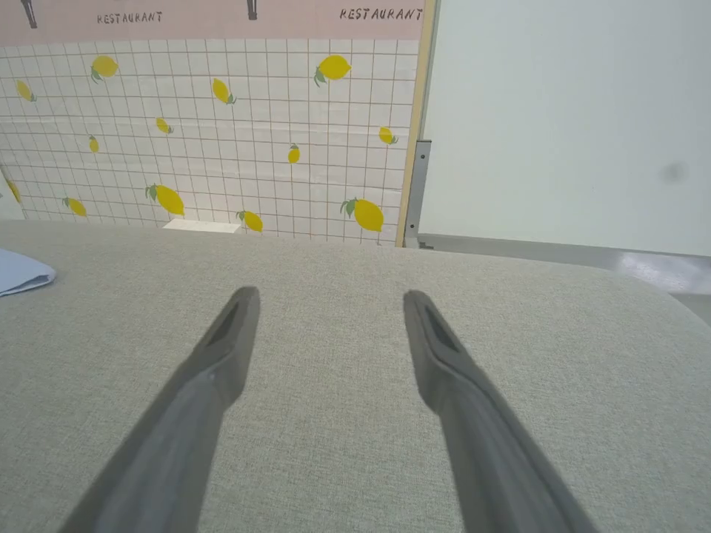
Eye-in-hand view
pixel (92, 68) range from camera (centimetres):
85.6
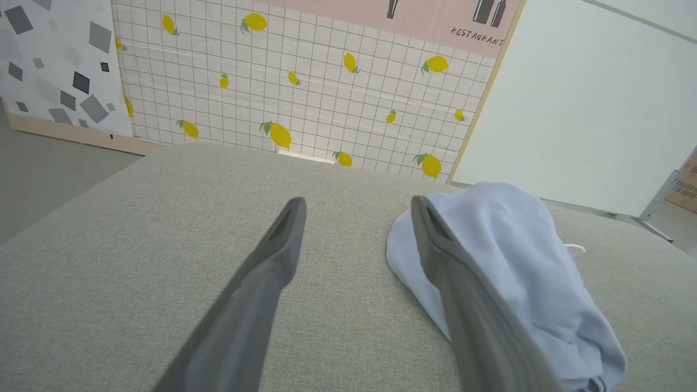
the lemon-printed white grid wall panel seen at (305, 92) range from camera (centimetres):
91.3
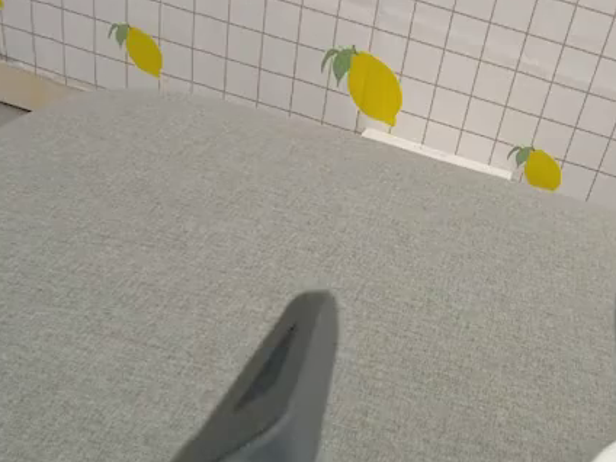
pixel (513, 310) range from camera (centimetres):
33.0
